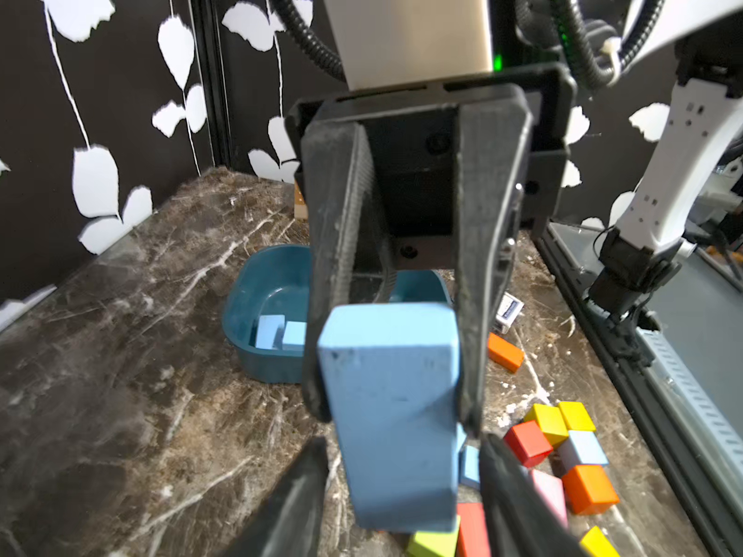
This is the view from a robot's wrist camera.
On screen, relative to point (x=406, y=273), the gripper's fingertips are lower.
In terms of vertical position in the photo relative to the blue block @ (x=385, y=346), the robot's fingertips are further down.
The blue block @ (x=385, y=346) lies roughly 4.9 cm from the fingertips.
